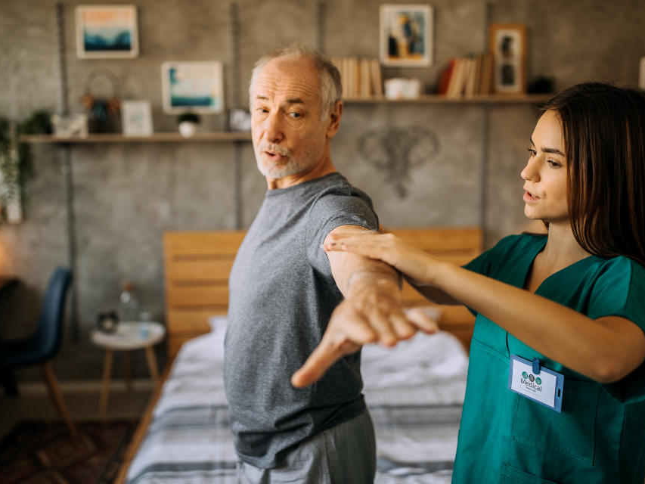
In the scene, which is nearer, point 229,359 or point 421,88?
point 229,359

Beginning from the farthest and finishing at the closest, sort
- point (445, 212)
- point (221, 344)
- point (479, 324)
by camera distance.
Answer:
point (445, 212), point (221, 344), point (479, 324)

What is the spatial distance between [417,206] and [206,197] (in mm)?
1434

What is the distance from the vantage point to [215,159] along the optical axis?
3654mm

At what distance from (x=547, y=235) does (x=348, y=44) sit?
279cm

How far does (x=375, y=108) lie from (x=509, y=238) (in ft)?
8.55

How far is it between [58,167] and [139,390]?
1.58 metres

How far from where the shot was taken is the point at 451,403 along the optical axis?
8.35ft

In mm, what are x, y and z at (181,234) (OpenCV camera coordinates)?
(-932, -52, 3623)

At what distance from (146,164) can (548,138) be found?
314 centimetres

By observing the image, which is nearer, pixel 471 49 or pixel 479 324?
pixel 479 324

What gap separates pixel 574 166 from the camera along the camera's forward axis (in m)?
0.89

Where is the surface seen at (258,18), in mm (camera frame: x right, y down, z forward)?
(-412, -1432, 3522)

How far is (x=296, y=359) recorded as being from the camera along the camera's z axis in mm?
1076

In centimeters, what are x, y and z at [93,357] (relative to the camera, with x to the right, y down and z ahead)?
(-157, 79, 378)

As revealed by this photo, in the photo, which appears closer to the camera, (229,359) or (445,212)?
(229,359)

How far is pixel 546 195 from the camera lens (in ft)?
3.06

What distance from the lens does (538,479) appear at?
3.12 ft

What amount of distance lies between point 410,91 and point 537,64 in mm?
948

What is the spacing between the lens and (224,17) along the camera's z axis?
11.6 feet

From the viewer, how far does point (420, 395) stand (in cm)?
261

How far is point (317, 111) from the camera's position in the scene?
3.94 ft

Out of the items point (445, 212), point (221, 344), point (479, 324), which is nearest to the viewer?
point (479, 324)
